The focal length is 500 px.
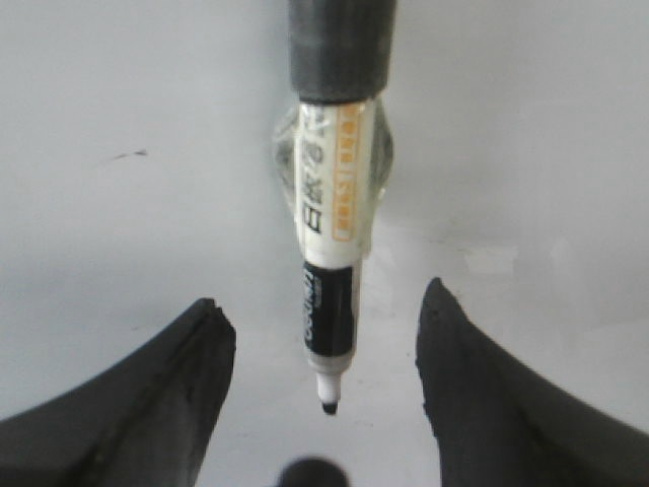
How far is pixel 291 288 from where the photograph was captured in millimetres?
156

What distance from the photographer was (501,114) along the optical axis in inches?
4.93

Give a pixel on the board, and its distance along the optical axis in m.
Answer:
(122,233), 0.143 m

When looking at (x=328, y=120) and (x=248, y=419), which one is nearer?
(x=328, y=120)

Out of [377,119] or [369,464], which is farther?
[369,464]

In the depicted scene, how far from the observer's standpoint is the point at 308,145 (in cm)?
10.4

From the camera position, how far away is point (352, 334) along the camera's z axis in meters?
0.130

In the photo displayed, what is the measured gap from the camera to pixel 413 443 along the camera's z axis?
0.203 metres

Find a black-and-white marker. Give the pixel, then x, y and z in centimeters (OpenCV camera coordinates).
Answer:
(331, 255), at (0.1, 0.8, 11.5)

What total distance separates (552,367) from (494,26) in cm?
12.5

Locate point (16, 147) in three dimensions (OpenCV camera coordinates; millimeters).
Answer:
(-78, -19, 127)

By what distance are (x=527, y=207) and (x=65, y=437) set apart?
123mm

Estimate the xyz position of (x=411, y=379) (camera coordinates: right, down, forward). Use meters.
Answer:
(0.031, 0.058, 0.181)

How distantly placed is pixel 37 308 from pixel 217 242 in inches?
2.52

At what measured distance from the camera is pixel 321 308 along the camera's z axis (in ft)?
0.403

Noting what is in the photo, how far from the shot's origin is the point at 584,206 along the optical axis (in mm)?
141

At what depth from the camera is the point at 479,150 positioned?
0.429ft

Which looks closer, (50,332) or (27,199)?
(27,199)

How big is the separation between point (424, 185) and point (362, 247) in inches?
1.25
